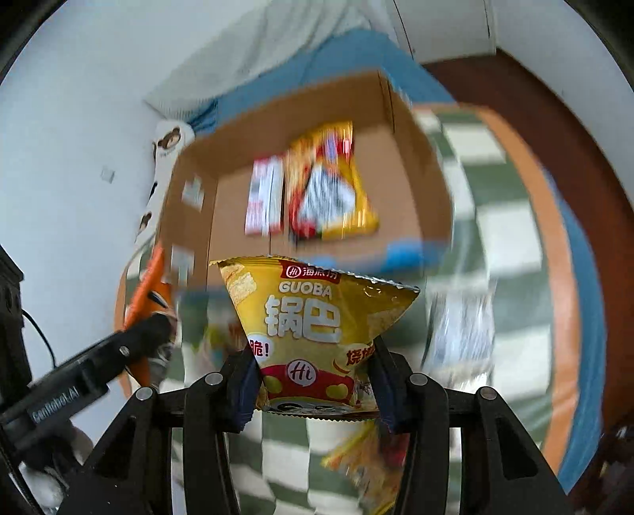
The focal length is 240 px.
[INFO] depth margin point <386, 230> over point <445, 297>: 40 mm
[INFO] point <303, 142> observed depth: 324 mm
[INFO] camera range to point <278, 350>: 91 mm
[INFO] point <436, 288> ↔ point <386, 230> distance: 88 mm
[INFO] point <436, 288> distance from lens: 245 mm
[INFO] range to point <375, 246>: 280 mm
[INFO] distance between point <174, 153> and point <375, 246>: 1290 mm
